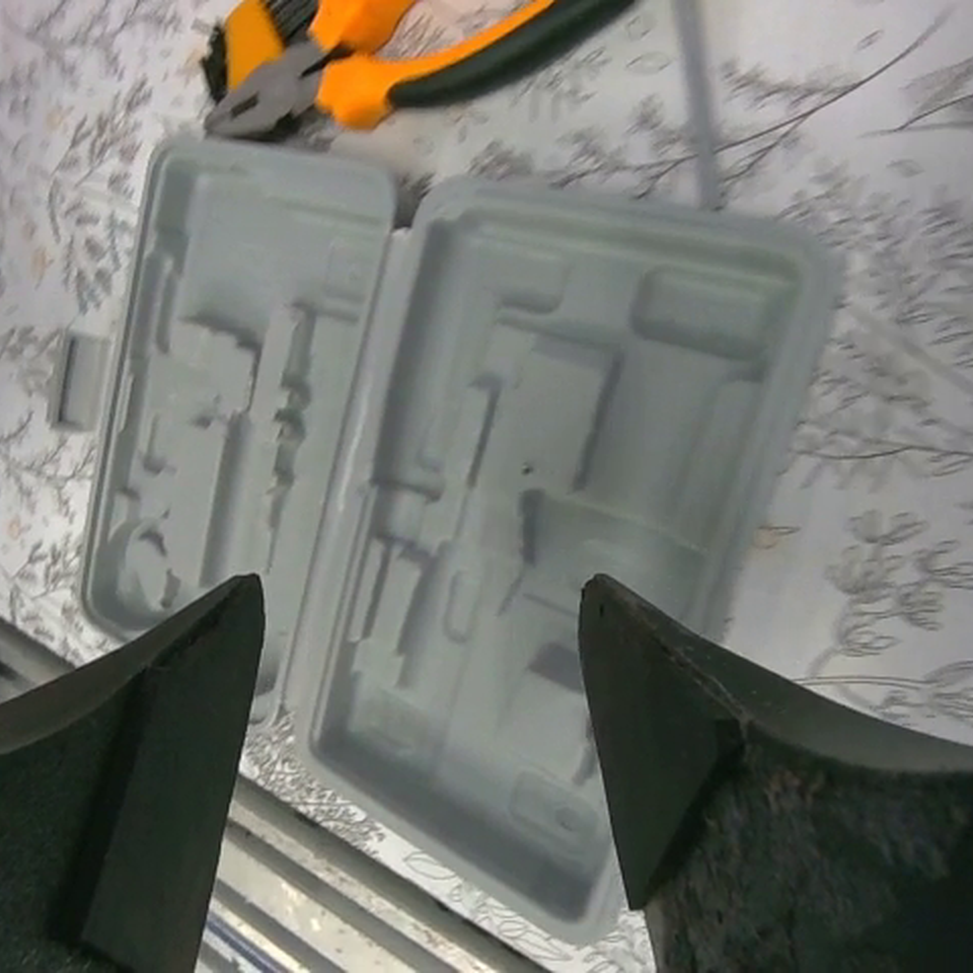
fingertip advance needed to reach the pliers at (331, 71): 0.19 metres
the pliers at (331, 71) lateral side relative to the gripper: left
